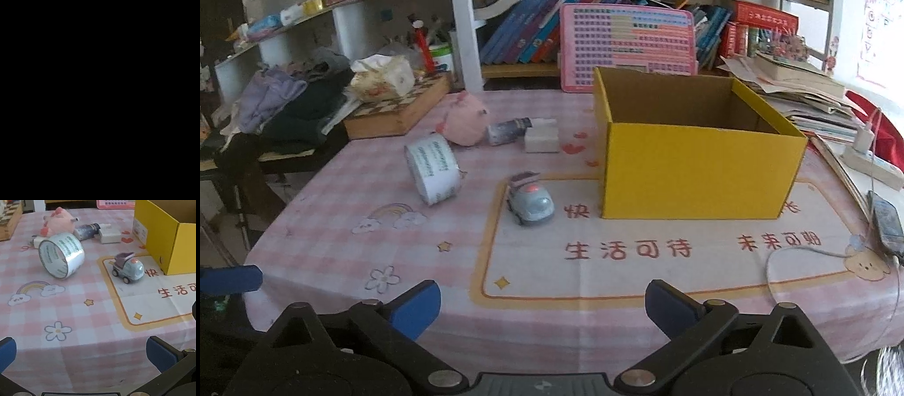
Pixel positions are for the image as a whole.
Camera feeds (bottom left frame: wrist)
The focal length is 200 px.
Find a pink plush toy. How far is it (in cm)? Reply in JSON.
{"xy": [58, 225], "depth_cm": 46.4}
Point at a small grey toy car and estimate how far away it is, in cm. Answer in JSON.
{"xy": [128, 267], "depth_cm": 35.6}
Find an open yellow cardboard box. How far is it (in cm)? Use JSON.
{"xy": [194, 239], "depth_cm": 33.6}
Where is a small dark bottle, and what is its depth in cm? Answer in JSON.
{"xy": [88, 231], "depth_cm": 49.9}
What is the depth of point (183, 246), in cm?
34.5
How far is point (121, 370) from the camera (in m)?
0.313
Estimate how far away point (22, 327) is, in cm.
29.7
